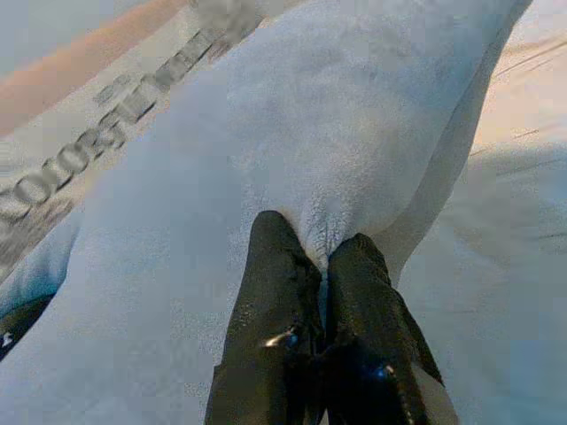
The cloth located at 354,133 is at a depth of 11.1 cm.
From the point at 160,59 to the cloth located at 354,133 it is 92.1 cm.
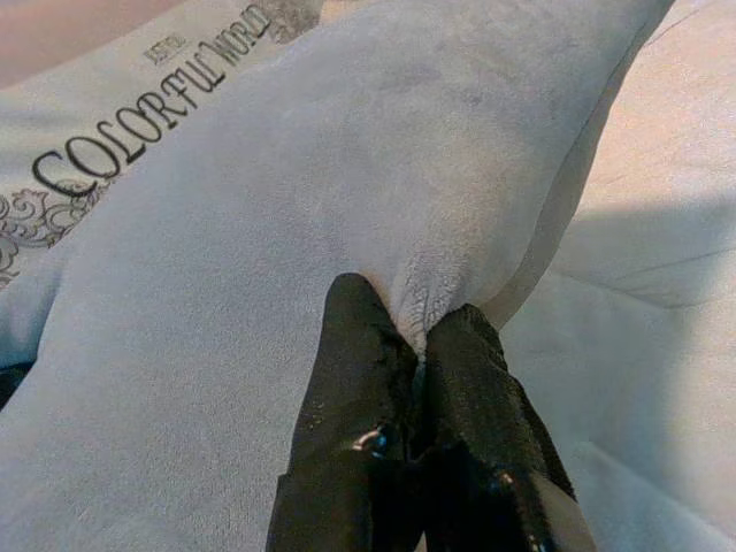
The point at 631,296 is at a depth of 28.6 cm.
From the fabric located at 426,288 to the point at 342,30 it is 13.0 cm.
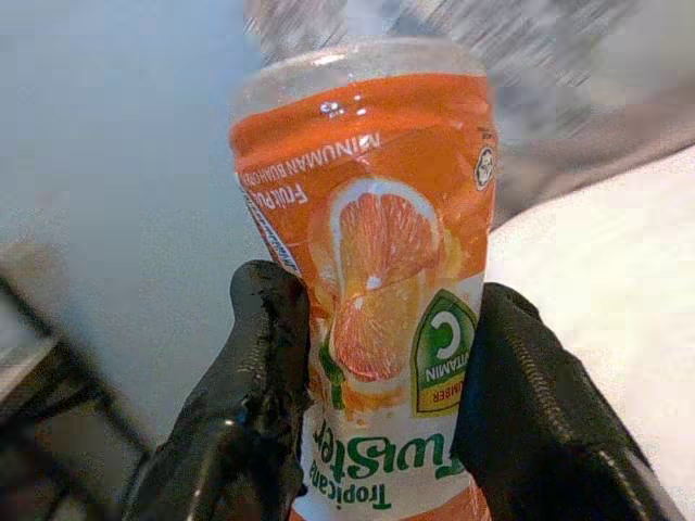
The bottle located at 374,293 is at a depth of 6.8 cm.
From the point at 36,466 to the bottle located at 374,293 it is 113.6 cm.
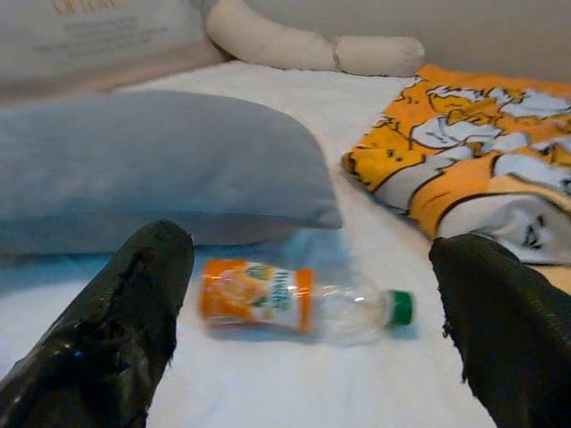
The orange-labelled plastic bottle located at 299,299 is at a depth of 28.1 cm.
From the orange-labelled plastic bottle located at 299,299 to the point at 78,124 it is 25.7 cm.
